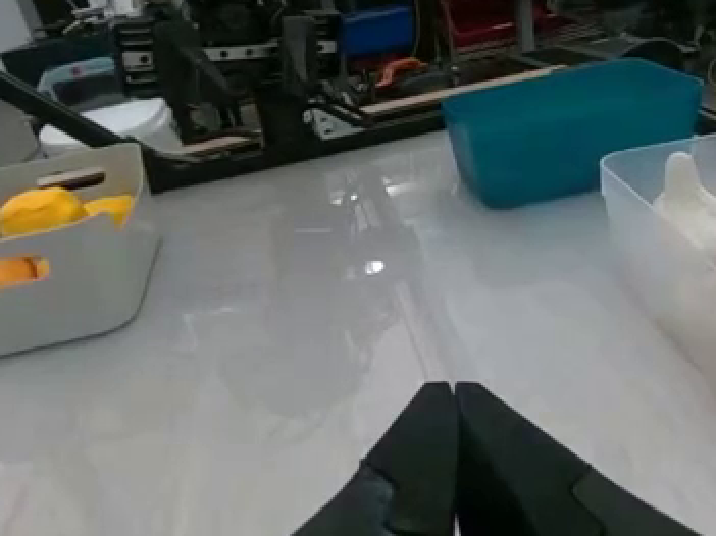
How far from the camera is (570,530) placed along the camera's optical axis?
2.32 inches

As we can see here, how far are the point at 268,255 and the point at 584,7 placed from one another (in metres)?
3.785

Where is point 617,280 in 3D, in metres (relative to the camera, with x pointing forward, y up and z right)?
(0.400, -0.008, 0.161)

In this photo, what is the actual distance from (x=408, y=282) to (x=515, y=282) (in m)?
0.072

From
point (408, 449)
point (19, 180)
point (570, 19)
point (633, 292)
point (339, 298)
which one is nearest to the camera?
point (408, 449)

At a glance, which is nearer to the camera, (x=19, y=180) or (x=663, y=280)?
(x=663, y=280)

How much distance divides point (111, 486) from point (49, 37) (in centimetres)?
301.3

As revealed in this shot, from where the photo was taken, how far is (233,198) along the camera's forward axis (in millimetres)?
672

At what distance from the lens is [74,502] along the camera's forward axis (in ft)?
1.043

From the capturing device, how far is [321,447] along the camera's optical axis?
0.318 metres

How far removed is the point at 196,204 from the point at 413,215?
0.793 feet

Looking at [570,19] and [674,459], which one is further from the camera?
[570,19]

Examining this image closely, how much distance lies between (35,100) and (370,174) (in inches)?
13.14

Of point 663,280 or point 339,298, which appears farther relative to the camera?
point 339,298

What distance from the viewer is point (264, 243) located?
55.6 centimetres

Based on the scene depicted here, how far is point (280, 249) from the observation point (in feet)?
1.761

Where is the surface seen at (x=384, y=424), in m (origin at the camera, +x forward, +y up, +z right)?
(0.323, -0.078, 0.013)

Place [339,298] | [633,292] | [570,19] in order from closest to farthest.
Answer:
[633,292], [339,298], [570,19]

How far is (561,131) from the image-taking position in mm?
485

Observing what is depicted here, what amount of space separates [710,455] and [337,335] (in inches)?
8.55

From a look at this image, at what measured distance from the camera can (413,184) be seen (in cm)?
61.4

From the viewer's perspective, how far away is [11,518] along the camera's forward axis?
1.038ft

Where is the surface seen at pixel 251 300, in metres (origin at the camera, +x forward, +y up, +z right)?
(0.467, -0.023, -0.073)
